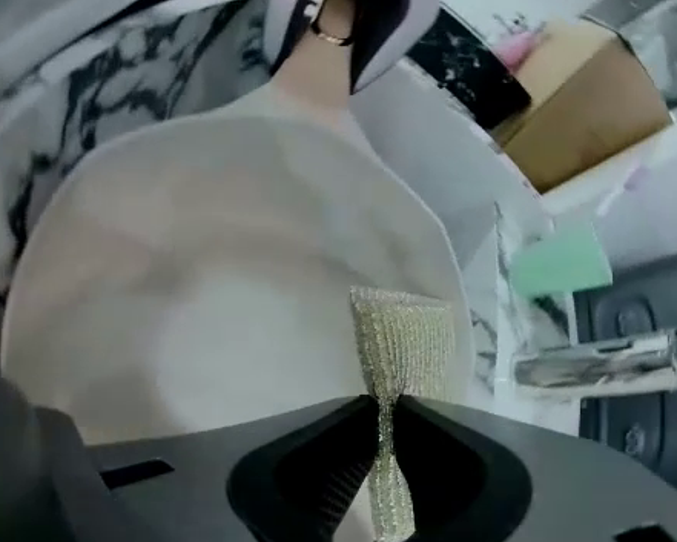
the spot at pixel 487,426 camera range ... 0.057 m.
Euclidean distance the spot at pixel 272,344 to the spot at pixel 183,324 ... 0.078 m.
the spot at pixel 272,344 depth value ... 0.210 m.
3D dist the spot at pixel 188,306 to the spot at pixel 320,177 ... 0.151 m.
